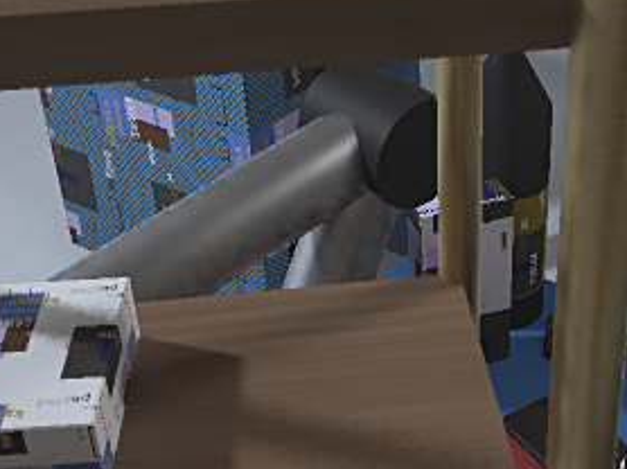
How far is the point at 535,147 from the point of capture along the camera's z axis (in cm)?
105.7

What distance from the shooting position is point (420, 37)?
0.23 metres

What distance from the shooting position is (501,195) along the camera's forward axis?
3.386 feet

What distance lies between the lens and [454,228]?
0.48 metres

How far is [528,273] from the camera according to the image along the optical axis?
3.716 feet
